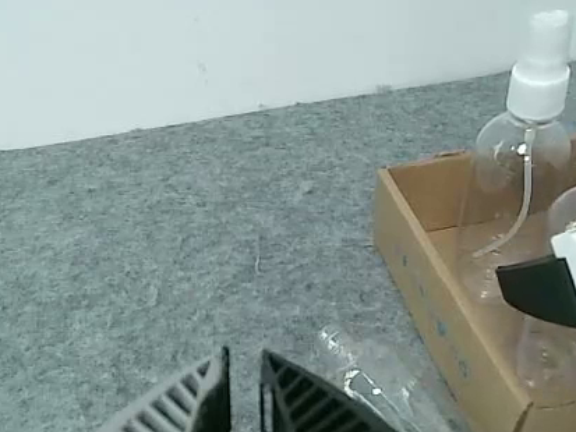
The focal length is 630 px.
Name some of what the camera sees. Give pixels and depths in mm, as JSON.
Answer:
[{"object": "capped bottle", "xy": [546, 349], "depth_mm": 279}]

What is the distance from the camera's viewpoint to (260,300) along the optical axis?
34.7cm

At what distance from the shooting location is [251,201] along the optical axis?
0.408 meters

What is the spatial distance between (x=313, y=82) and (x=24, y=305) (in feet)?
0.901

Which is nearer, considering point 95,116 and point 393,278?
point 393,278

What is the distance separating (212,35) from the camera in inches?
18.25

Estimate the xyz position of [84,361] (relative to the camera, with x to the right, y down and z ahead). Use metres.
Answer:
(-0.105, 0.076, 0.324)

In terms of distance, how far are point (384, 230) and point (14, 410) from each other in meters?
0.211

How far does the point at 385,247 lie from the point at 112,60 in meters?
0.246

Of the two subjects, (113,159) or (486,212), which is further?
(113,159)

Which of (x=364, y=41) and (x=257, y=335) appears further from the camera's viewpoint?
(x=364, y=41)

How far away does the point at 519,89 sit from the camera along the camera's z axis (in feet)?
0.903

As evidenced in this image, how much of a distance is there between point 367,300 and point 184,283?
105 mm

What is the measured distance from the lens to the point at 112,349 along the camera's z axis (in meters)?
0.329

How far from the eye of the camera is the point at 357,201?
1.316ft

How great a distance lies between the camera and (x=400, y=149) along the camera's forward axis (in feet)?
1.434

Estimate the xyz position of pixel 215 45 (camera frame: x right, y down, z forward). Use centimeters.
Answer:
(-5.3, -12.4, 46.9)

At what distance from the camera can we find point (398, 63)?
509mm
